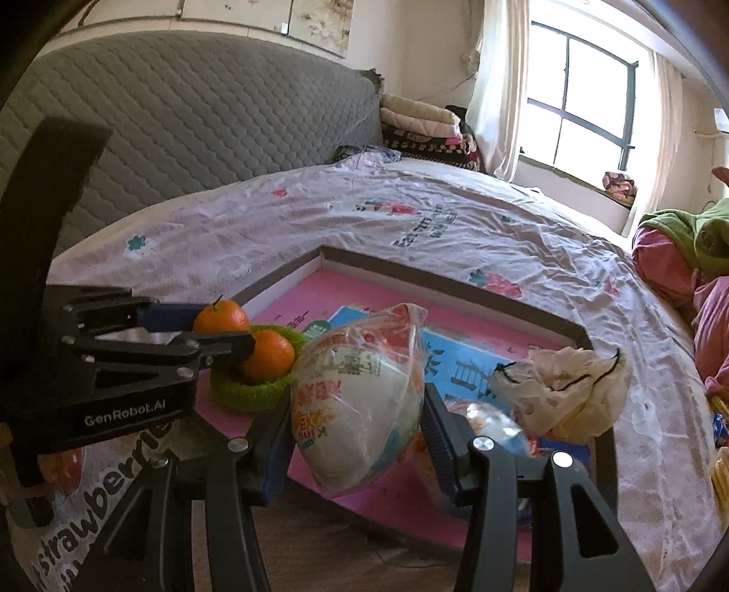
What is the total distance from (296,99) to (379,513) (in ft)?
3.981

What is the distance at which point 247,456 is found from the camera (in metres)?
0.071

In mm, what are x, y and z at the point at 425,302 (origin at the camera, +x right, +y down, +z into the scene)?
(64, -17, 278)

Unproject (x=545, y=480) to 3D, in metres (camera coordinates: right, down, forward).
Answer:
(0.055, 0.048, 0.059)

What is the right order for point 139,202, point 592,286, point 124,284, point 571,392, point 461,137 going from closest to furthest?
point 571,392, point 124,284, point 592,286, point 139,202, point 461,137

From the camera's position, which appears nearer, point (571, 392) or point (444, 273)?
point (571, 392)

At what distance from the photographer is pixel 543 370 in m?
0.172

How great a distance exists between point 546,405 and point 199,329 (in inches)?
8.40

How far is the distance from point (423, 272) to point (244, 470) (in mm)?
249

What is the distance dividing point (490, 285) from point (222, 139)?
0.811 meters

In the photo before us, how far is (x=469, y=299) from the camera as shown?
26.5 centimetres

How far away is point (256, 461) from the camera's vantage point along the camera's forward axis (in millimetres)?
71

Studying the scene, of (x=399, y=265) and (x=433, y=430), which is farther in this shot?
(x=399, y=265)

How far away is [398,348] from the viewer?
0.096 m

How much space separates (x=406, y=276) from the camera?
0.286 meters

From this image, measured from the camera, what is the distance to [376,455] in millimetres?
75

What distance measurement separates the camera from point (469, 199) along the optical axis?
2.176 feet

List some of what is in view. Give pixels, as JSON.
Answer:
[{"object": "clear plastic-wrapped instant noodle bowl", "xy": [356, 401]}]
